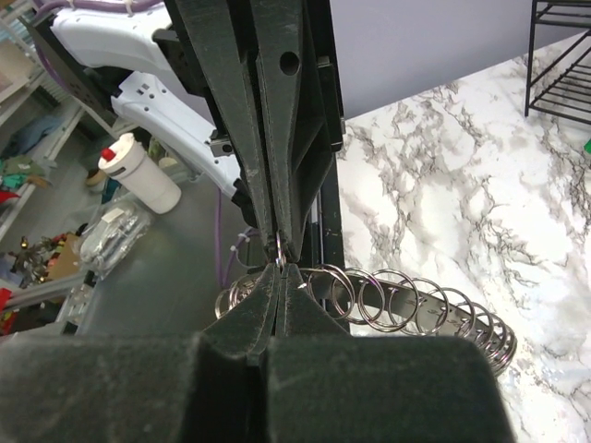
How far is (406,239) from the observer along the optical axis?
19.74 inches

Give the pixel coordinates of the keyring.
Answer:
(406,305)

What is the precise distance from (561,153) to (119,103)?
22.58 inches

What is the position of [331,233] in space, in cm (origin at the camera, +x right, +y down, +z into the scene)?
(5.3, 1.6, 56.8)

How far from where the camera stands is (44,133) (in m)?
2.323

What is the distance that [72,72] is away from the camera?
1.325 feet

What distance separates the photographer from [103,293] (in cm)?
73.0

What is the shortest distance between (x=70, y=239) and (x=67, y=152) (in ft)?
3.469

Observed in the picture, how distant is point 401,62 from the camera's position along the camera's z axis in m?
0.664

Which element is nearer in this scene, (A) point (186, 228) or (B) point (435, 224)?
(B) point (435, 224)

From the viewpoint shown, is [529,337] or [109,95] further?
[109,95]

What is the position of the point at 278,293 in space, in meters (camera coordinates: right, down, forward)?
(-0.006, 0.021, 0.109)

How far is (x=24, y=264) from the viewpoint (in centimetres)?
185.5

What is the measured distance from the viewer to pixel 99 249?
73.5 cm

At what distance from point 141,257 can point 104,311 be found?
12.4 cm

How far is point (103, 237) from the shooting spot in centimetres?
74.2

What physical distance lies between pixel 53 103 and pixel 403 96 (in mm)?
2808
